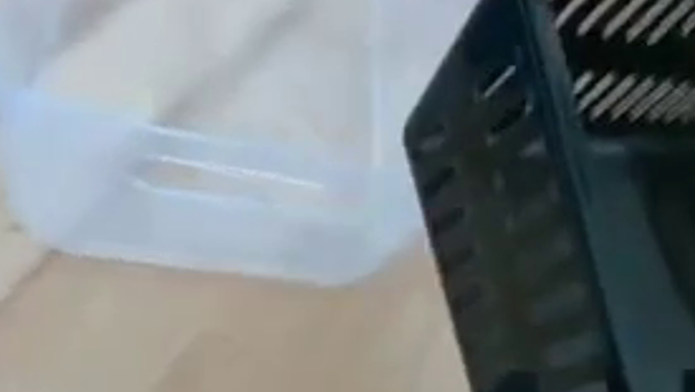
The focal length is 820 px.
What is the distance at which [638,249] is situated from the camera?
175 mm

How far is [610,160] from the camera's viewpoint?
0.608ft

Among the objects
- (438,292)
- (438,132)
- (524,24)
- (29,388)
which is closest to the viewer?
(524,24)

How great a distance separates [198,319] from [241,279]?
2.1 centimetres

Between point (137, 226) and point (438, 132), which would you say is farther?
point (137, 226)

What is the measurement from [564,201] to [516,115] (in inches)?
0.72

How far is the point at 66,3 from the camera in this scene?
0.325 metres

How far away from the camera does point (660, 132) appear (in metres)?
0.193

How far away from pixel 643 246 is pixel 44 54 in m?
0.221

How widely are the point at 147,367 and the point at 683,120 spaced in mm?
171

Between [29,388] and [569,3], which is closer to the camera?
[569,3]

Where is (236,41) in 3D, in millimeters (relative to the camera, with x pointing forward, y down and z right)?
(339, -59, -40)

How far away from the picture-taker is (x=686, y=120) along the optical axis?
0.194 meters

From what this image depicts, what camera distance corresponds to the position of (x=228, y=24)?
34.3 centimetres

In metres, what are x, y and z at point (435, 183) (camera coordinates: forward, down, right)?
(0.153, -0.002, 0.017)

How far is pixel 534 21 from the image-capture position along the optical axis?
0.423 feet

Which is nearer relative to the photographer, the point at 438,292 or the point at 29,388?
the point at 29,388

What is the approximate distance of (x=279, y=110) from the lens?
12.89 inches

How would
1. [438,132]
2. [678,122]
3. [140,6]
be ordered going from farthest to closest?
[140,6], [678,122], [438,132]

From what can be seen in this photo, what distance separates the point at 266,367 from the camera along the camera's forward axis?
27.0 centimetres

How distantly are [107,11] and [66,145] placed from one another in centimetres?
11.2

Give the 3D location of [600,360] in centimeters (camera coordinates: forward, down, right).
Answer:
(10.9, 2.3, 3.5)

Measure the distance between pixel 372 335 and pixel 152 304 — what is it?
0.071m
